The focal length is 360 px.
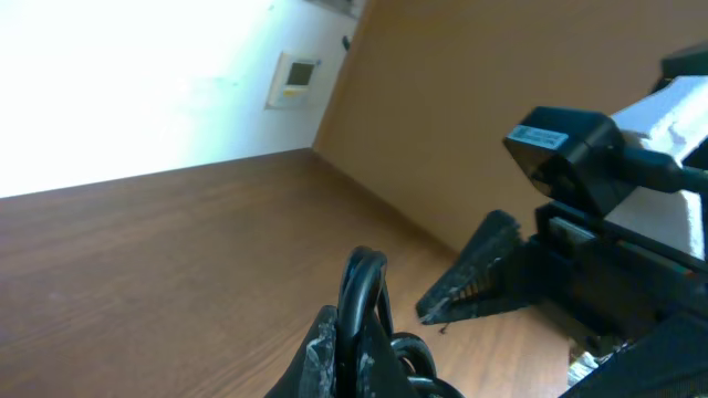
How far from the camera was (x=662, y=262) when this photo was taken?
5.84 inches

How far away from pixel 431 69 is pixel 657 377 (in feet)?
2.717

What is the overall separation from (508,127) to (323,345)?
82.1 centimetres

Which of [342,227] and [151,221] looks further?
[342,227]

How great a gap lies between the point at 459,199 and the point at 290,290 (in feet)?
1.621

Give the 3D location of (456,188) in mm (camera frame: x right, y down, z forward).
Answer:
(248, -27, 877)

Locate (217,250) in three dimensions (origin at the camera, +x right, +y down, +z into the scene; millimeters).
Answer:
(-222, 82, 578)

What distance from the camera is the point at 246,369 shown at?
1.423 feet

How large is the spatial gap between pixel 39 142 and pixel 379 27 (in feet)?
2.408

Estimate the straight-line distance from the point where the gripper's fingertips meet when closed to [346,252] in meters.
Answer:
0.623

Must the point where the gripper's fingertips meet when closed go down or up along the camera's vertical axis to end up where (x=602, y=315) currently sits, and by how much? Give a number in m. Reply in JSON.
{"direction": "down", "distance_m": 0.024}

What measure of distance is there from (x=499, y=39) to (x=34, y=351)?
904 mm

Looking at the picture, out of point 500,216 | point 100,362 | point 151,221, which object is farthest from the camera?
point 151,221

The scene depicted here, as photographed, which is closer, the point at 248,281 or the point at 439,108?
the point at 248,281

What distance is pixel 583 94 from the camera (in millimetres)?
711

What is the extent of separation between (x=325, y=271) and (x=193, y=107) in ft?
1.273

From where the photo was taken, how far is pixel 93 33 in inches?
18.52

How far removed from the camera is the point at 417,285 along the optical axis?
717mm

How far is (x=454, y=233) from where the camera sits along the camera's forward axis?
0.901 meters

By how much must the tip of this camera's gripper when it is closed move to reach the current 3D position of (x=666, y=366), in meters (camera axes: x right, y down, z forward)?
(0.103, 0.021, 0.021)

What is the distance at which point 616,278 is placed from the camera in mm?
156

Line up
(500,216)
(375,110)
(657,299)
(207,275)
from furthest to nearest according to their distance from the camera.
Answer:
1. (375,110)
2. (207,275)
3. (500,216)
4. (657,299)

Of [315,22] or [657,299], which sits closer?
[657,299]

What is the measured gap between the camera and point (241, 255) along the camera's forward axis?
588 millimetres

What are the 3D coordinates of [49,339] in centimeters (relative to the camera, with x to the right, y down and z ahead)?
(-32.2, 14.8, 37.4)

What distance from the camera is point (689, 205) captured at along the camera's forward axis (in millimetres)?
143

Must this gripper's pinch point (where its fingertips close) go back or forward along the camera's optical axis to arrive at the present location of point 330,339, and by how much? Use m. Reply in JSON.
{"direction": "back", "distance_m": 0.021}
